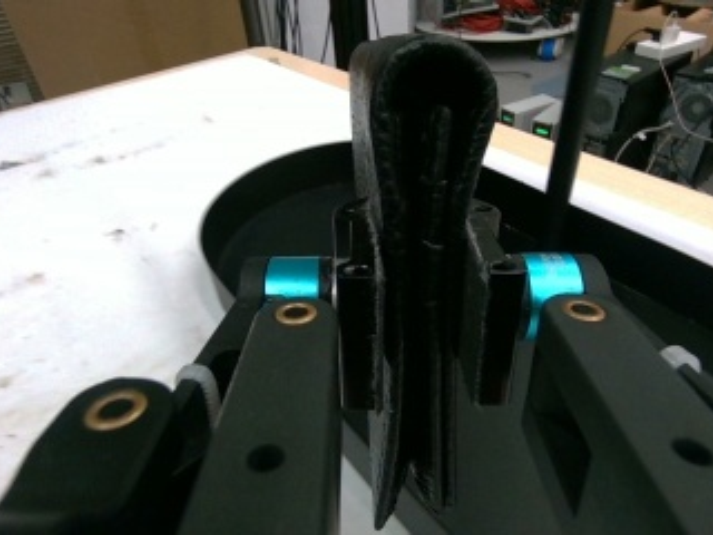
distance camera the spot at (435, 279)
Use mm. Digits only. 91
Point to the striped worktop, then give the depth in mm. no striped worktop in view
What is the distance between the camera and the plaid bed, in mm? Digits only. not in this picture
